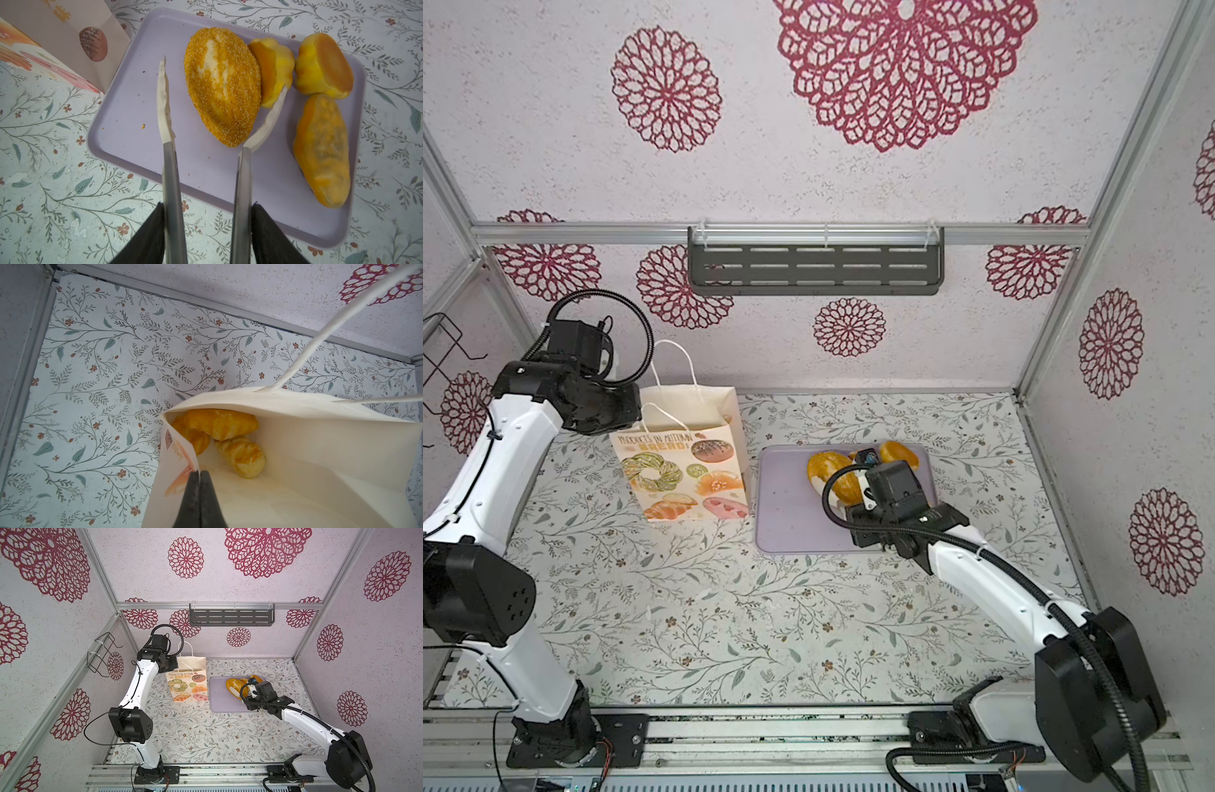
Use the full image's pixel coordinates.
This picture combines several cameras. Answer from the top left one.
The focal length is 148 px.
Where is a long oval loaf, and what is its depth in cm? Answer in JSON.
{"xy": [323, 151], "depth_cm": 17.7}
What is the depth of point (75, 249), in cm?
20.4
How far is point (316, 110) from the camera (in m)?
0.183
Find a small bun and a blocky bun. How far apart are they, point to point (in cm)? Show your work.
Small bun: pixel (274, 68), depth ≈ 17.9 cm
Blocky bun: pixel (323, 66), depth ≈ 18.2 cm
Gap in the image plane ≈ 6.1 cm
Depth gap = 18.2 - 17.9 = 0.3 cm
Straight-line distance = √(gap in the image plane² + depth gap²) = √(6.1² + 0.3²) = 6.1 cm
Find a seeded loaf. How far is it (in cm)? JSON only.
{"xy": [222, 91], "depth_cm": 17.2}
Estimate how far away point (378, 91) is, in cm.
23.4
